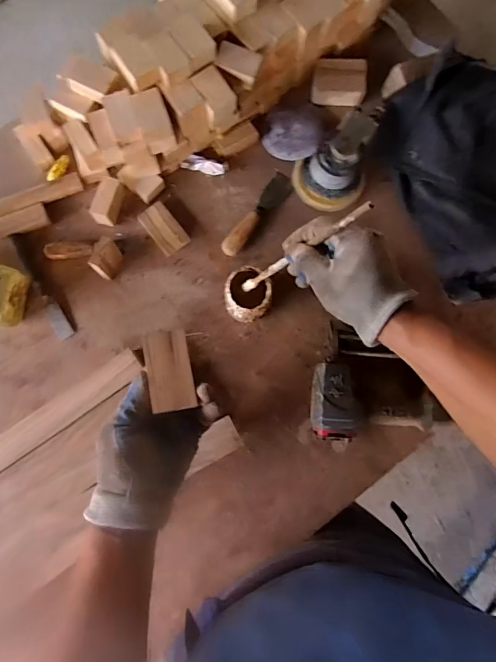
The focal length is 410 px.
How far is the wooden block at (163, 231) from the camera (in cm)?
66.5
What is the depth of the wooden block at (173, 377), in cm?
41.7
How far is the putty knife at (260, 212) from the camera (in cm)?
67.0
